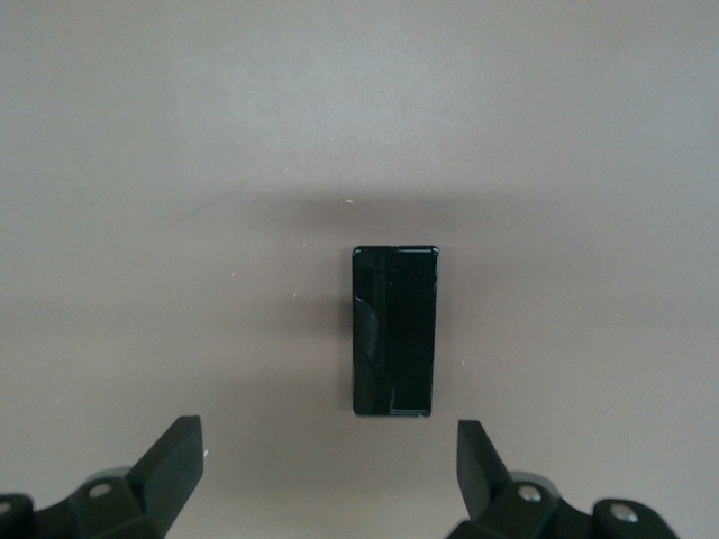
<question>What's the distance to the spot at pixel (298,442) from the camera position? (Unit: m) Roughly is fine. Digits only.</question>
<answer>0.42</answer>
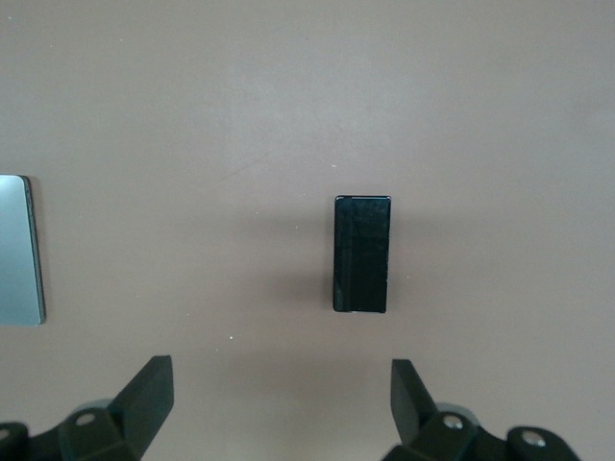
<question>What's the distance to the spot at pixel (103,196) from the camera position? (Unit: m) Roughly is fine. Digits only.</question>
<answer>0.49</answer>
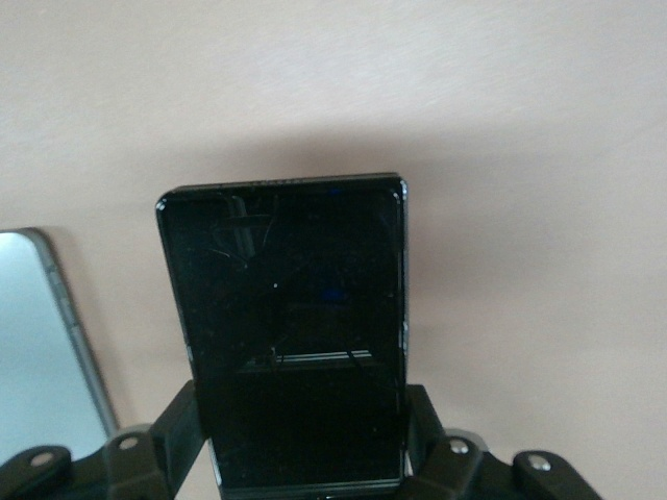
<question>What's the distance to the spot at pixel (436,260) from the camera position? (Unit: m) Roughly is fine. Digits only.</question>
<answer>0.19</answer>
